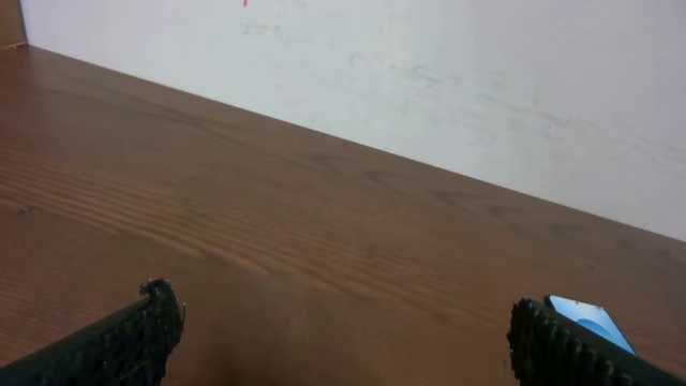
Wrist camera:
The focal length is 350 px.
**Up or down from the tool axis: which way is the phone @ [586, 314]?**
down

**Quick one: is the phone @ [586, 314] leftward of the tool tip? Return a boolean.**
false

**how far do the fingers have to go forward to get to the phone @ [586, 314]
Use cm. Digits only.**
21.3

